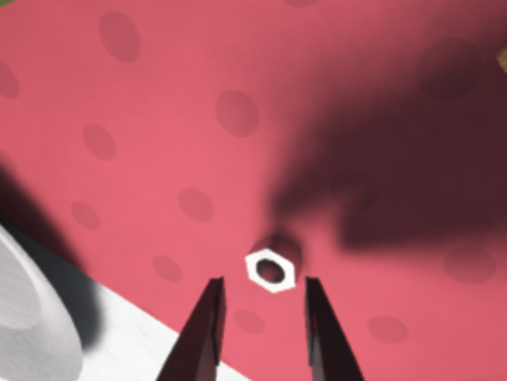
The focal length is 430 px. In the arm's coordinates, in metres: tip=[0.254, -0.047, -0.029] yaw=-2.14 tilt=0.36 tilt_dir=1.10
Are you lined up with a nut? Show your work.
Nut: pixel (271, 271)
Going straight down, the gripper lands at: (281, 261)
Offset right in the picture ≈ -0.006 m
Offset up in the picture ≈ -0.012 m
Picture right, in the arm's axes = (cos(yaw), sin(yaw)) = (cos(-2.14), sin(-2.14)) = (-0.539, -0.842)
Picture up, in the arm's axes = (-sin(yaw), cos(yaw)) = (0.842, -0.539)
Move = offset right × picture right + offset up × picture up = -0.006 × (-0.539, -0.842) + (-0.012) × (0.842, -0.539) = (-0.007, 0.012) m
Goal = tip + move = (0.254, -0.047) + (-0.007, 0.012) = (0.247, -0.035) m
Distance to move = √((-0.007)² + 0.012²) = 0.014 m
Lined up (within 0.02 m)? 0.014 < 0.02, so yes
